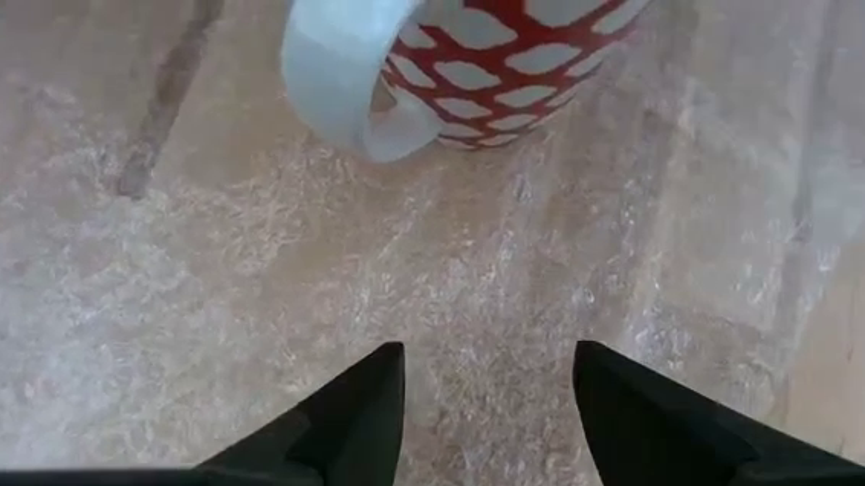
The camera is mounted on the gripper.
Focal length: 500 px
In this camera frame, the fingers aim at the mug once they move up.
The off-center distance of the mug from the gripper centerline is 0.003 m left.
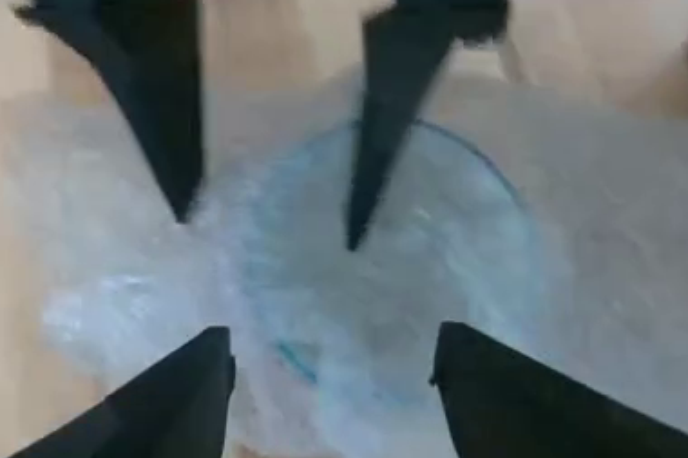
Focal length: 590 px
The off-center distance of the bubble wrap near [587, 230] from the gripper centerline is 0.128 m right.
